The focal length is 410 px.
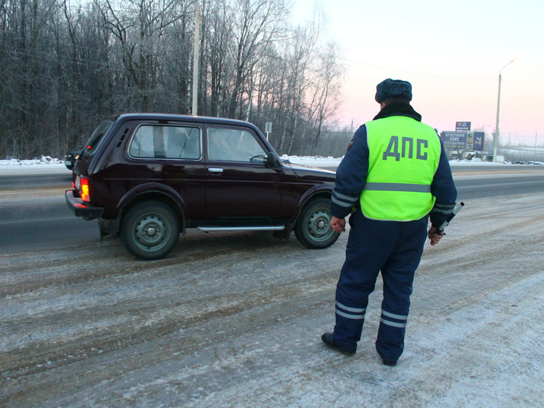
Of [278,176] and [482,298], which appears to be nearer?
[482,298]

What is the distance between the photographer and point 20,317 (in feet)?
11.8

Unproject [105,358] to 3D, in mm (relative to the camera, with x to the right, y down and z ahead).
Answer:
(-1199, 1113, 2965)

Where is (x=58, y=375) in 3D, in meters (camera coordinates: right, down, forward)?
(-1.42, 1.14, 2.74)

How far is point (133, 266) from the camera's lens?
504 centimetres

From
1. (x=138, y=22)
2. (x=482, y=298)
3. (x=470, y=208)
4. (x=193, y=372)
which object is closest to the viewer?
(x=193, y=372)

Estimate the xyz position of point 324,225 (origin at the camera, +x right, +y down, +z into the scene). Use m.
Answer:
(0.80, 0.32, 6.25)

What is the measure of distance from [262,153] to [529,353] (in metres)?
3.85

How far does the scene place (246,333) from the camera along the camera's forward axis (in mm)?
3400

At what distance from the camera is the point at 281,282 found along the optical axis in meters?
4.73

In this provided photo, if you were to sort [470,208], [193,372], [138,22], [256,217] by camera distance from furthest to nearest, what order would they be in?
[138,22] > [470,208] > [256,217] > [193,372]

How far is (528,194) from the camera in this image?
1522cm

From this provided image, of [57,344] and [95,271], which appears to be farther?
[95,271]

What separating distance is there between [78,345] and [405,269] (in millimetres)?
2512

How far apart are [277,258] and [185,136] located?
2050 millimetres

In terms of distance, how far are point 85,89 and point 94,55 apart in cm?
273

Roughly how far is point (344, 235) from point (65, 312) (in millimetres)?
4875

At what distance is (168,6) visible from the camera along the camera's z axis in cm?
2869

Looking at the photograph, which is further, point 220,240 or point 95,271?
point 220,240

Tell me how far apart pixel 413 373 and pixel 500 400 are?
54cm

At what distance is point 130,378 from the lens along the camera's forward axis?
2717 millimetres

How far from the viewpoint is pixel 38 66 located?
90.8ft

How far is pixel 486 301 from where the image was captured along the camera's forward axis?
4.32 m
